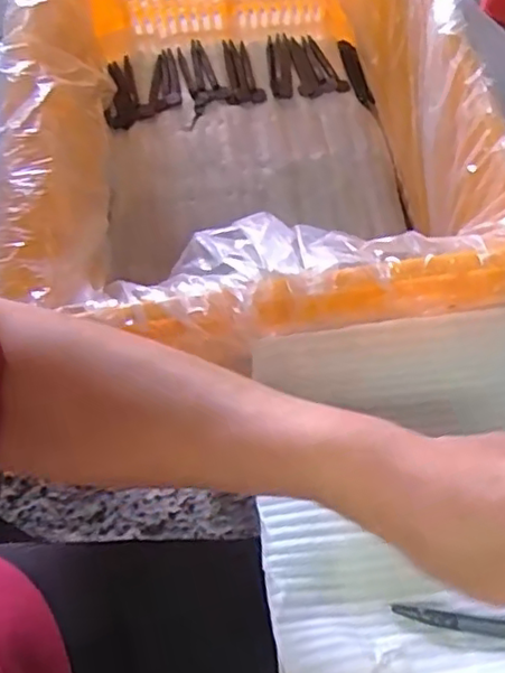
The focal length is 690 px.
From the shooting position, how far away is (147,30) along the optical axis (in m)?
0.758

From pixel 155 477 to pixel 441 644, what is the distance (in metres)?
0.169

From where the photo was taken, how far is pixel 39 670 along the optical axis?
1.204ft

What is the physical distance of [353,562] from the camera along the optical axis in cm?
36.4

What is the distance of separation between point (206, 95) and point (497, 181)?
39.1 cm

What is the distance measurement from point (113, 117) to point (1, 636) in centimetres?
51.8

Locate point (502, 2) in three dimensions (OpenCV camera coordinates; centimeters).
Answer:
(48.5, -64.9, 124.5)

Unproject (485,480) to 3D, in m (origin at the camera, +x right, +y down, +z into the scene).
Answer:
(0.093, 0.057, 0.272)

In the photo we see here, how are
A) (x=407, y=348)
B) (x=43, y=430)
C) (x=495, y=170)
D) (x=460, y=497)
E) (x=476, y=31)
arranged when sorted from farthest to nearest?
(x=476, y=31)
(x=495, y=170)
(x=407, y=348)
(x=43, y=430)
(x=460, y=497)

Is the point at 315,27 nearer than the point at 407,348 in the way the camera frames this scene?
No

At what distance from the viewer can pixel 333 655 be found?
33.1 centimetres

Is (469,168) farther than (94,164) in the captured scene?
No

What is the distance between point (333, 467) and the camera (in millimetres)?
280

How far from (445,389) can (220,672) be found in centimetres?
20.6

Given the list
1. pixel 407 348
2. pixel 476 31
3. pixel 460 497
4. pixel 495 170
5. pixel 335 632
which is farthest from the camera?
pixel 476 31

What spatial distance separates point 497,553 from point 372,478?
0.055 m

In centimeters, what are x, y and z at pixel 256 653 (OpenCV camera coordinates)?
(0.5, 18.3, 42.1)

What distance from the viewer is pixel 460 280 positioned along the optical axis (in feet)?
1.407

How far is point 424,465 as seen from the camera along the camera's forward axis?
0.906ft

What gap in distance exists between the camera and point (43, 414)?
302mm

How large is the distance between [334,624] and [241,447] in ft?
0.377

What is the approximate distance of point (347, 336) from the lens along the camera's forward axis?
0.408 meters

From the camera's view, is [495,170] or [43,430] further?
[495,170]
